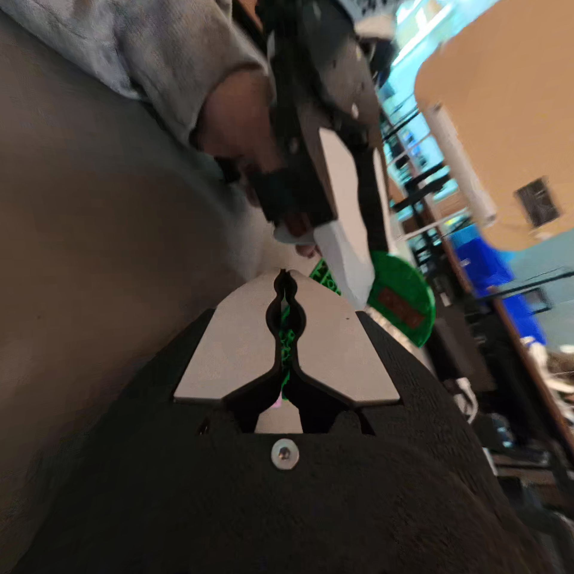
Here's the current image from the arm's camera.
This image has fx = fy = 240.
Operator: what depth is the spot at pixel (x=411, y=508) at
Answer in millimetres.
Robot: About 43 millimetres from the camera.
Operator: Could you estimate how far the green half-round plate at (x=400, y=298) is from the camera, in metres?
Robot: 0.124 metres, roughly.
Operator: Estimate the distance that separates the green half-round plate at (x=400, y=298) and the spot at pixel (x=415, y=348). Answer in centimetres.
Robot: approx 31.8 centimetres
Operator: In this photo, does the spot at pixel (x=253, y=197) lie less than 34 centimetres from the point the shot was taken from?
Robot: yes
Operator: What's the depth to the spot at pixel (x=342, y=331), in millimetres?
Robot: It's about 86 millimetres away.
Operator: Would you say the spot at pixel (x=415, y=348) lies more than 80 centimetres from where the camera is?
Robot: no
